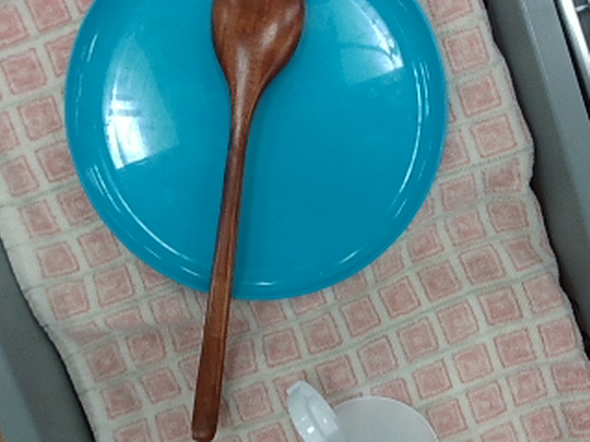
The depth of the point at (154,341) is 11.5 inches.
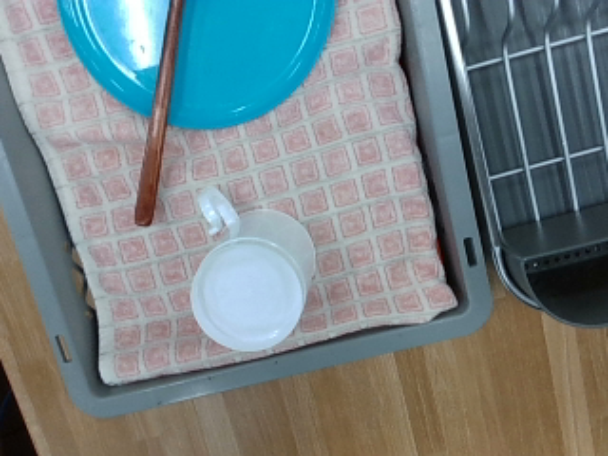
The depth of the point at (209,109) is 15.1 inches.
